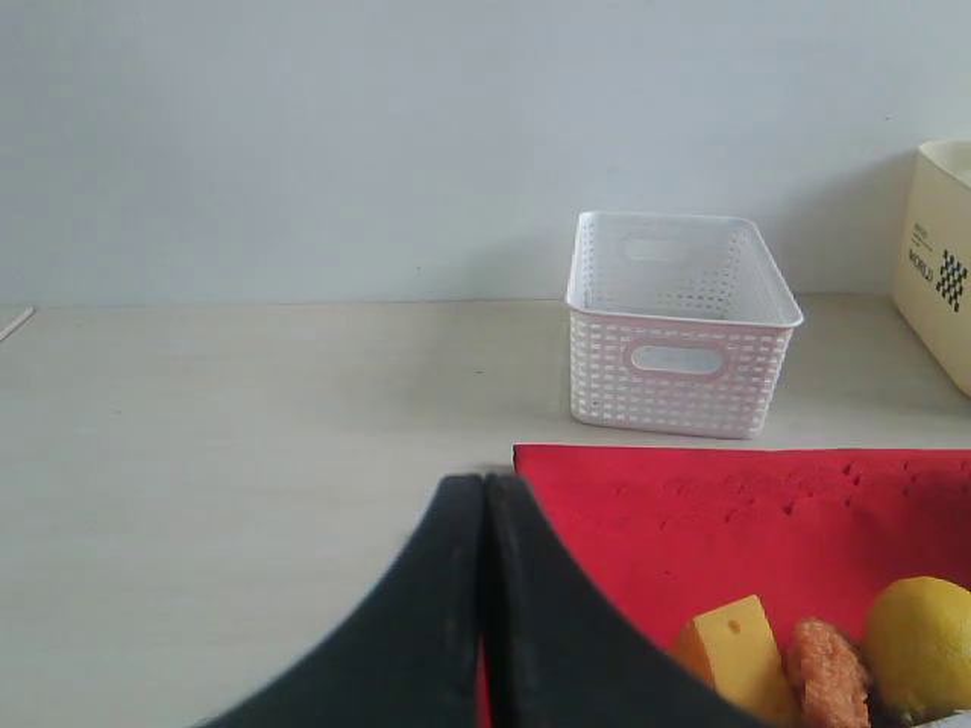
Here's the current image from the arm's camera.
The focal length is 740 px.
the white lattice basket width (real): 13.5cm
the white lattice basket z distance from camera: 47.4cm
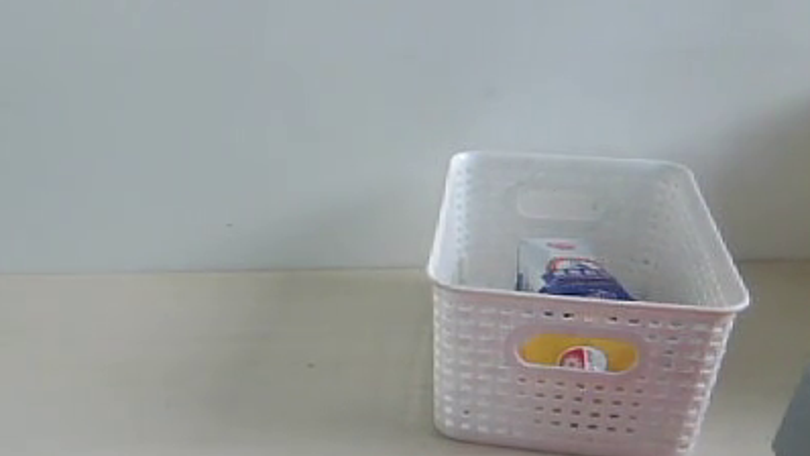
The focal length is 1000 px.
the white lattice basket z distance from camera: 65.1cm
